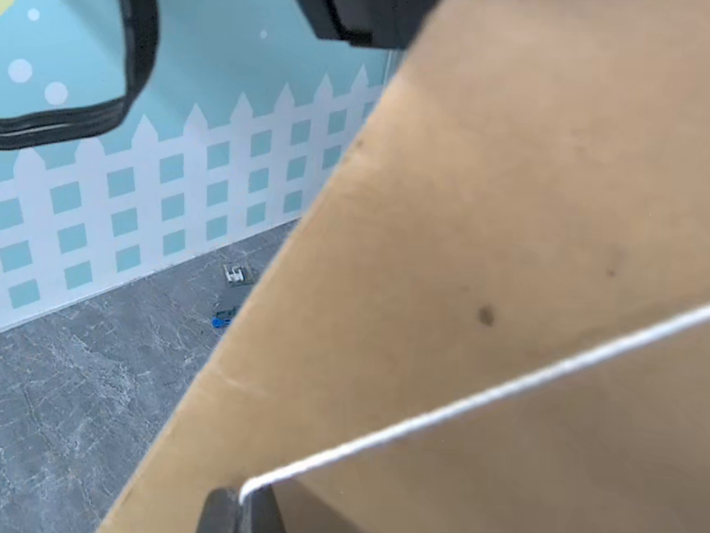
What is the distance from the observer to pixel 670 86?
7.4 cm

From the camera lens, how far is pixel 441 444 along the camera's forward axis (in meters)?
0.094

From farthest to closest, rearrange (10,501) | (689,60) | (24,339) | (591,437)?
(24,339) → (10,501) → (591,437) → (689,60)

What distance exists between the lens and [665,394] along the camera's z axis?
9.0cm

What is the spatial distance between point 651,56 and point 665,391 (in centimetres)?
4.4

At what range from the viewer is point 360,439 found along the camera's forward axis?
0.305 ft

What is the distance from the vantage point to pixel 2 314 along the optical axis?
0.539 metres

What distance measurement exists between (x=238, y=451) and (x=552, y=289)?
2.12 inches

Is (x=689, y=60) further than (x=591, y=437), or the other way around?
(x=591, y=437)

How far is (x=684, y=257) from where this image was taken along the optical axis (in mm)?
83

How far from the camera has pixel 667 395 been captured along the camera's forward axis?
0.296ft

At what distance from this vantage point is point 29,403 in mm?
441

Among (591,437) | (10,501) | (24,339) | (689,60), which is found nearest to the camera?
(689,60)

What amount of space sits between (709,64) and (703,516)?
62 millimetres

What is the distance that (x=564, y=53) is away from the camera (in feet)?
0.237

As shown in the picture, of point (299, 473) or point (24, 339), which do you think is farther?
point (24, 339)

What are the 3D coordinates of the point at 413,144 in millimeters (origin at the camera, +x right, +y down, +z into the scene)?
(7, -16, 76)

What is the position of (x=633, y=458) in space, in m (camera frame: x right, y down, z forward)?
(0.039, 0.026, 0.094)

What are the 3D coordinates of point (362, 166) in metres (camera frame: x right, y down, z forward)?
(0.000, -0.013, 0.077)

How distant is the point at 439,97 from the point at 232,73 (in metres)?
0.553

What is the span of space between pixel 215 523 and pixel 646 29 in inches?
3.35

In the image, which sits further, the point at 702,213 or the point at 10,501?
the point at 10,501

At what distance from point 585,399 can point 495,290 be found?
0.021 m
